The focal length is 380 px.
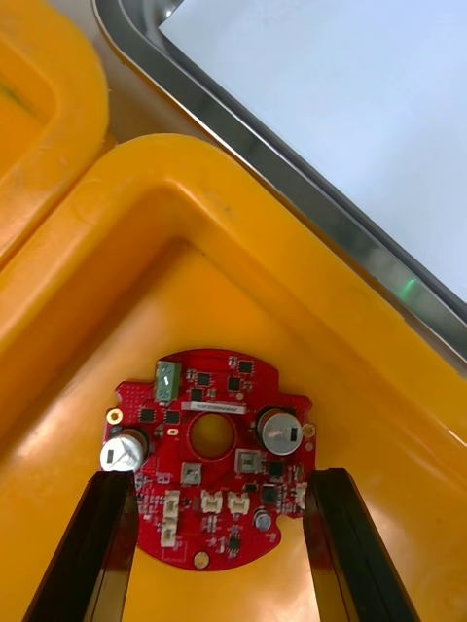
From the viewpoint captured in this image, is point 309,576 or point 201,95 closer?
point 201,95

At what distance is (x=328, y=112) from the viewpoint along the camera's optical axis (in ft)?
0.55

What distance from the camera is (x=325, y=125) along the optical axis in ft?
0.55

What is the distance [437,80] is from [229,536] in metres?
0.22

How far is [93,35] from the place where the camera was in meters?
0.17

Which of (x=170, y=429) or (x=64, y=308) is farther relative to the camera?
(x=170, y=429)

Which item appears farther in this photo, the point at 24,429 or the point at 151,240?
the point at 24,429

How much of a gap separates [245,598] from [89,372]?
0.410 ft

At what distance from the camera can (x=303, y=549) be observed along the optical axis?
174 millimetres

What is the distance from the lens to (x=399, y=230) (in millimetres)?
171

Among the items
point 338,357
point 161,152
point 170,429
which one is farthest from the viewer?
point 170,429

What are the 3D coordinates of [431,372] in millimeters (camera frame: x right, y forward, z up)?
(60, 110, -21)

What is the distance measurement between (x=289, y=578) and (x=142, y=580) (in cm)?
6.7

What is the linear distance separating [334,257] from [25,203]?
8.5 cm

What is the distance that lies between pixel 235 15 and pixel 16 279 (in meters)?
0.15

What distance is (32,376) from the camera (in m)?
0.14

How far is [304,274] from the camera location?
106 millimetres

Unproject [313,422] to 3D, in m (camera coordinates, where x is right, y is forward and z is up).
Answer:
(0.040, 0.172, -0.055)

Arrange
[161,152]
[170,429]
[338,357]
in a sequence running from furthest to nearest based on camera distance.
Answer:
[170,429]
[338,357]
[161,152]

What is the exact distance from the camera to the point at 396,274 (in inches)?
5.89

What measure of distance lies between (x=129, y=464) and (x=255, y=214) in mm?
104

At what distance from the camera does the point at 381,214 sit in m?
0.17

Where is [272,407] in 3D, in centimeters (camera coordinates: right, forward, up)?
(2.1, 16.7, -4.6)
